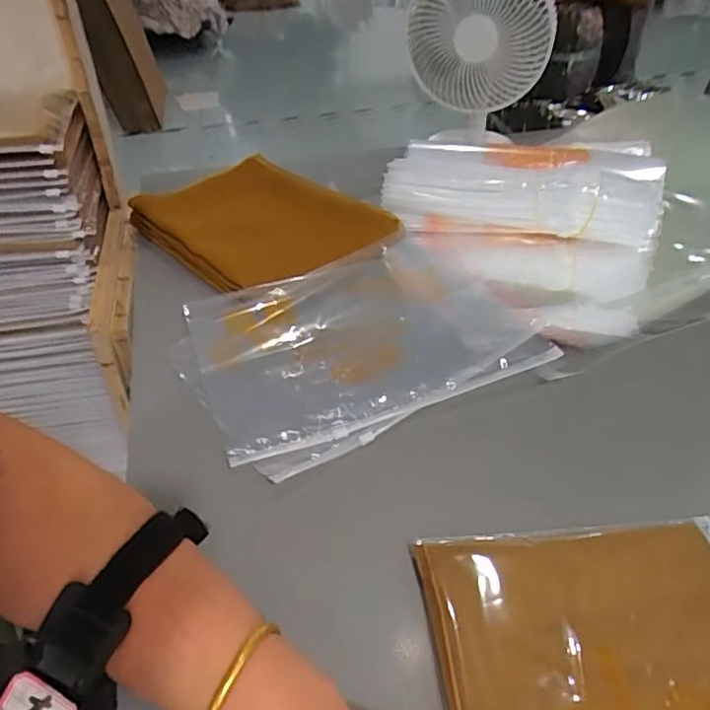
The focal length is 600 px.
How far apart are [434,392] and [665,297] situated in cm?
28.2

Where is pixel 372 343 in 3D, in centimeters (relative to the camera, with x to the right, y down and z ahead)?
(1.6, -1.1, 57.4)

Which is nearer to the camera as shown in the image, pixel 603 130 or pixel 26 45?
pixel 26 45

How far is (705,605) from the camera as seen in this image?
0.364 m

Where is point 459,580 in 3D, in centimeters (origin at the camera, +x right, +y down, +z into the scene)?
(6.5, 14.1, 37.8)

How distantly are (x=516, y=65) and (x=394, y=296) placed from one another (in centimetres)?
41.5

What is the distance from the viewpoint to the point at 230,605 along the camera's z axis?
0.965ft

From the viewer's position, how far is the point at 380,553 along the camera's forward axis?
44.1 centimetres

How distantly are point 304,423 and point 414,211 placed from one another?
1.073ft

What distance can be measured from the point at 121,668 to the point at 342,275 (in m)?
0.429

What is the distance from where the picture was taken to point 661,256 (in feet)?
2.200

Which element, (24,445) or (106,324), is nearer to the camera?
(24,445)

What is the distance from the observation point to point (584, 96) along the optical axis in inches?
46.86

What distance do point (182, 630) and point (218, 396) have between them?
0.261 m

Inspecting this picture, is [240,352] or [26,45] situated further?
[26,45]

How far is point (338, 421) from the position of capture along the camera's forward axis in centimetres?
49.3

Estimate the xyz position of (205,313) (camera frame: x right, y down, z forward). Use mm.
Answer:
(-143, -40, 580)

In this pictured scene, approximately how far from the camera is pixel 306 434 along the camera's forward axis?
475 millimetres

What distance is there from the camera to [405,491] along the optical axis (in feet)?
1.505

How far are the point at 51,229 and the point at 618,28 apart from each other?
1052mm

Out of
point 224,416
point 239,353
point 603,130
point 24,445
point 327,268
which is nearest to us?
point 24,445

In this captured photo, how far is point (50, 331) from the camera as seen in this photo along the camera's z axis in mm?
690

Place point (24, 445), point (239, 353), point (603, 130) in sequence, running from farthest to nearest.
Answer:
point (603, 130)
point (239, 353)
point (24, 445)
